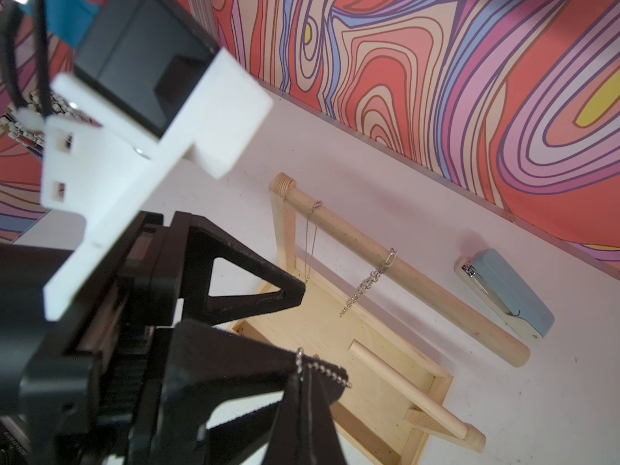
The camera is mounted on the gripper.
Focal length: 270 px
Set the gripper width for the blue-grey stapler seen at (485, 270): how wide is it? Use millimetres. ~66 millimetres
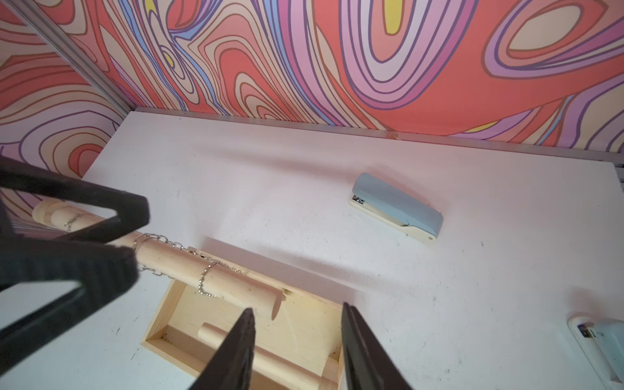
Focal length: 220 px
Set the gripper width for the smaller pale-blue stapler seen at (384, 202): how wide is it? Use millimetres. ~61 millimetres
